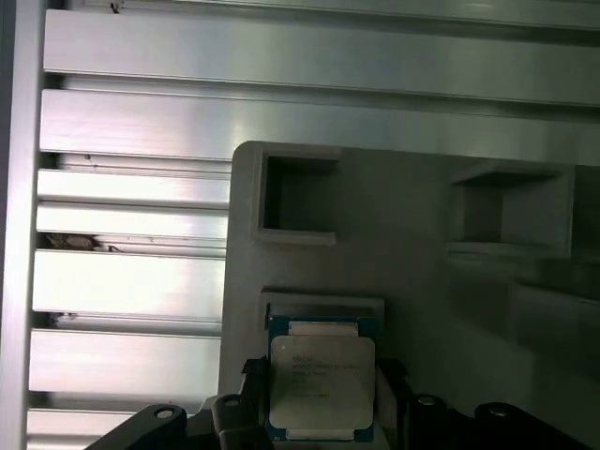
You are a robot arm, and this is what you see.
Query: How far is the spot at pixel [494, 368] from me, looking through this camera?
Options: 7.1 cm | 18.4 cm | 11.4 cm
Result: 18.4 cm
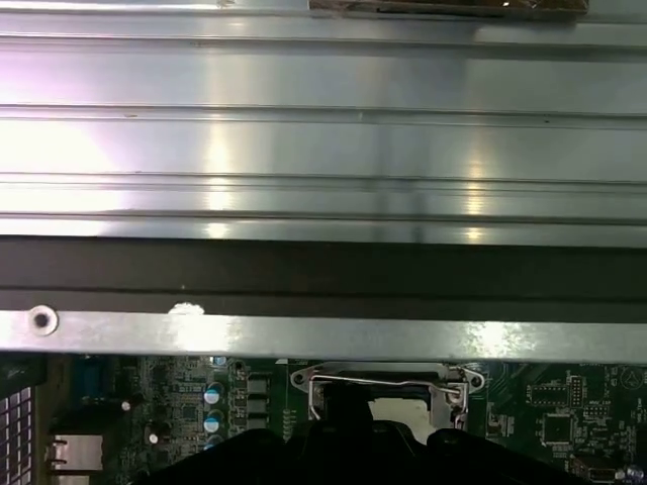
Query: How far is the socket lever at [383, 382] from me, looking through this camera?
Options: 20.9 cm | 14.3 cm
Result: 20.9 cm
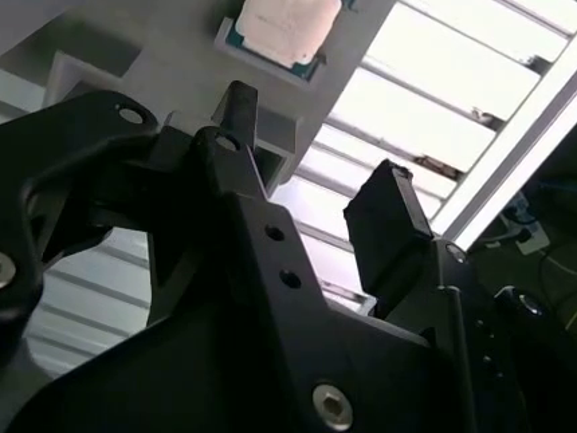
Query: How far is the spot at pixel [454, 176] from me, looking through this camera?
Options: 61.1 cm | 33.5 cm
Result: 33.5 cm
